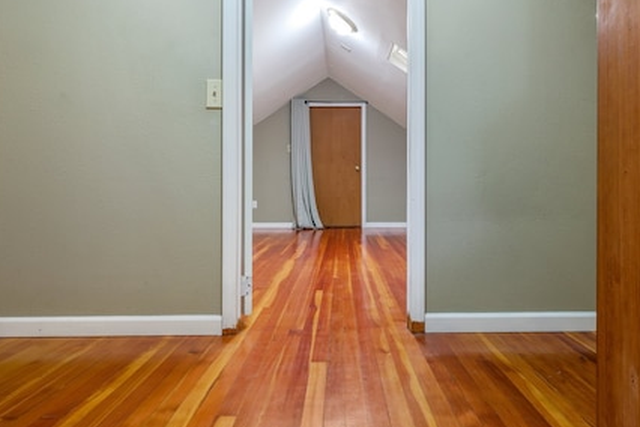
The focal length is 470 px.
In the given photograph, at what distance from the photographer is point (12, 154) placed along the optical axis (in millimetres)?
1922

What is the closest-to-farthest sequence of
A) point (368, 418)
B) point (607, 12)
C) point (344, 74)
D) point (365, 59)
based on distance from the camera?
1. point (607, 12)
2. point (368, 418)
3. point (365, 59)
4. point (344, 74)

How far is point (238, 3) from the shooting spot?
1.89 meters

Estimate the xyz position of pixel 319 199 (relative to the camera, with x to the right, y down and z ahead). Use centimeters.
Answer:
(1, -21, 661)

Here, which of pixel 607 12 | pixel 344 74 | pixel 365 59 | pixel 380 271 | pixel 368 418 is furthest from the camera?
pixel 344 74

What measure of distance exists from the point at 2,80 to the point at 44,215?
1.79 ft

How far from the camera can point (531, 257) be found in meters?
1.89

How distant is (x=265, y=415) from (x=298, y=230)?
16.8 feet

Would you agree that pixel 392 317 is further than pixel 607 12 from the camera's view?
Yes

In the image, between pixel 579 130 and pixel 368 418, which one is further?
pixel 579 130

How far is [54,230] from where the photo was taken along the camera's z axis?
194 centimetres

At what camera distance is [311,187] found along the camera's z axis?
6465 mm

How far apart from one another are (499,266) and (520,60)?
847 mm

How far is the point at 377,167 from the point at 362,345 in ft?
16.3

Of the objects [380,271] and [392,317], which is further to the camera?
[380,271]

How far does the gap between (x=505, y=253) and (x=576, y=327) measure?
16.3 inches

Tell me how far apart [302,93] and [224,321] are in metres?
4.97

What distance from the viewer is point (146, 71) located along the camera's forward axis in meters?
1.90

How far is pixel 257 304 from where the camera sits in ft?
7.91

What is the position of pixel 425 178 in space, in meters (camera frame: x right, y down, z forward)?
(0.43, -0.14, 1.88)

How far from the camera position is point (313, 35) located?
15.3 feet

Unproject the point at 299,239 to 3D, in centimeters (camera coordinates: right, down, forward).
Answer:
(-21, 29, 534)

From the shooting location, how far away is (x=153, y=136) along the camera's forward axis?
75.3 inches
